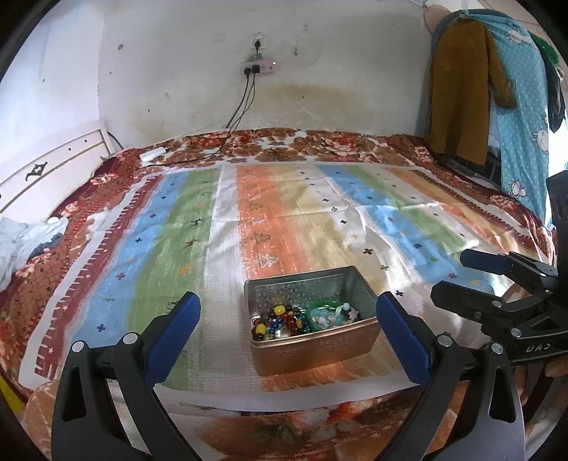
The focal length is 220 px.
viewer distance to the point at (276, 223) (mm): 479
which farther the point at (103, 278) or the point at (362, 83): point at (362, 83)
lens-to-point at (253, 195) distance (mm): 596
depth at the point at (299, 59) (mm): 897
the point at (308, 158) depth estimate (mm): 939
range to the point at (120, 111) (mm): 827
